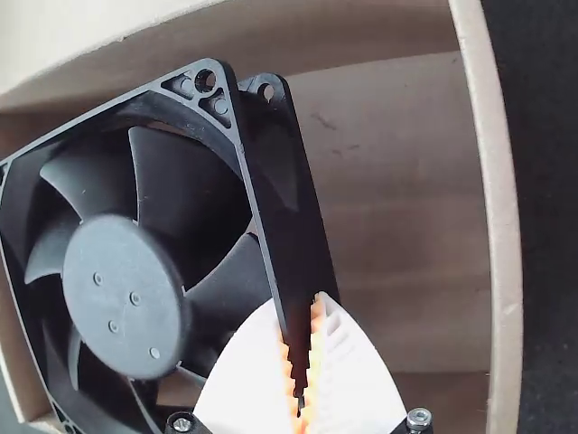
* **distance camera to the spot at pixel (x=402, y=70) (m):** 0.168
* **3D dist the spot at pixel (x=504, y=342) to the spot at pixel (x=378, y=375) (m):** 0.035
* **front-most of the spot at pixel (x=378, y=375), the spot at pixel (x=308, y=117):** spot at pixel (x=378, y=375)
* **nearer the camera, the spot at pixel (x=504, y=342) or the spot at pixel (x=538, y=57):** spot at pixel (x=504, y=342)
